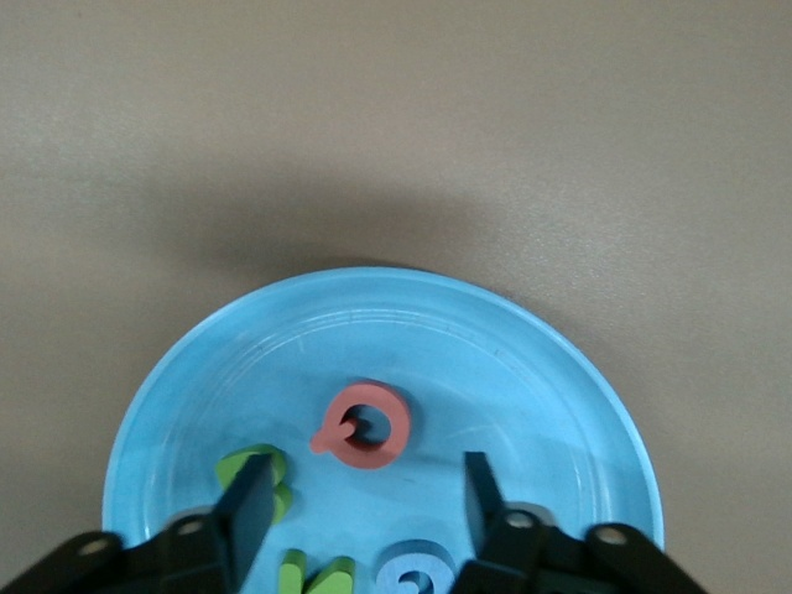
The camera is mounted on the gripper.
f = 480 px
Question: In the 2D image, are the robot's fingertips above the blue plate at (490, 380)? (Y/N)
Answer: N.

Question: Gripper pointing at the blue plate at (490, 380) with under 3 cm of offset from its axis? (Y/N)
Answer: N

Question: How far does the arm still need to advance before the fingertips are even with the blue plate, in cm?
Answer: Looks like 1.3 cm.

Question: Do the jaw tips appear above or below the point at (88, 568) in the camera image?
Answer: The jaw tips appear above the point at (88, 568) in the camera image.

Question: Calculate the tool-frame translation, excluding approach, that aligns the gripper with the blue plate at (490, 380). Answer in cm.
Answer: Go 4.4 cm right and 2.9 cm up.

